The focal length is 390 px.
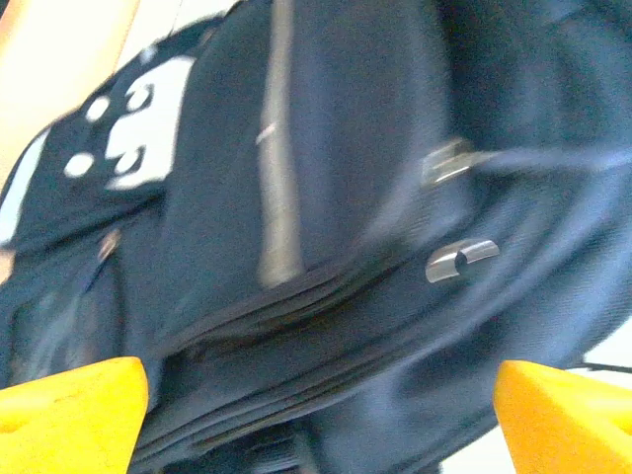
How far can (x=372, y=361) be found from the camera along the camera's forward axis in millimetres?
126

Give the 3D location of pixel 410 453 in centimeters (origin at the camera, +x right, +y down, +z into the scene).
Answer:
(3.8, 8.6, 15.5)

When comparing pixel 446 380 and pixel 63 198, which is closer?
pixel 446 380

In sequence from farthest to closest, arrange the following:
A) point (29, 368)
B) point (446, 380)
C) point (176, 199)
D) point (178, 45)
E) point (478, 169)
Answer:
point (178, 45) > point (29, 368) > point (176, 199) > point (446, 380) > point (478, 169)

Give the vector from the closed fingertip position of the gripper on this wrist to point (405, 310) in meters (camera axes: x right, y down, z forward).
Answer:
(0.027, -0.012, 0.029)

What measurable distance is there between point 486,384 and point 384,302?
0.169 feet

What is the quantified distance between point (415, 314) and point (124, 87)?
0.280 m

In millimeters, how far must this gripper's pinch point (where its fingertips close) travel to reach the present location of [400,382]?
60

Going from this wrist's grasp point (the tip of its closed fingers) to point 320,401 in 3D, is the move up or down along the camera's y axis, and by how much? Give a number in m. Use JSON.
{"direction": "down", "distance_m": 0.021}

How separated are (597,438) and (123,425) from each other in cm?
9.0

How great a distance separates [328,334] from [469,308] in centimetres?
4.7

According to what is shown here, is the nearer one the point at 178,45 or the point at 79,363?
the point at 79,363

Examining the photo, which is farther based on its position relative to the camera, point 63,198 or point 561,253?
point 63,198

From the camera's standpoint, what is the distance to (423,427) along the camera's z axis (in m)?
0.150

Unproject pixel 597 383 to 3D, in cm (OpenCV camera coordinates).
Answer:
(5.8, 3.0, 7.9)

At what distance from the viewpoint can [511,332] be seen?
0.128m

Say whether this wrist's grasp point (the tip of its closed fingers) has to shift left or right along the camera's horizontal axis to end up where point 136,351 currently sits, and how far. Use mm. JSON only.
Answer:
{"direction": "left", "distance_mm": 89}

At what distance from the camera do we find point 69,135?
0.947 feet

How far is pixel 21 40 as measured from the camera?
45.8cm

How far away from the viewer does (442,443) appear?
0.150m

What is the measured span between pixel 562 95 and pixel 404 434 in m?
0.131

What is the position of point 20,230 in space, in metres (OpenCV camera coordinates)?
(-0.206, -0.006, 0.271)

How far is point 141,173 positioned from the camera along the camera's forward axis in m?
0.244

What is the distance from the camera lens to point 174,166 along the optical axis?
8.55 inches

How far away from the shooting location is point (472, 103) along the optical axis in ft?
0.409

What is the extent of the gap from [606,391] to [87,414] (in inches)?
3.87

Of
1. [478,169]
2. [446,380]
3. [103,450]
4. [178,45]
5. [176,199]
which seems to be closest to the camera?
[103,450]
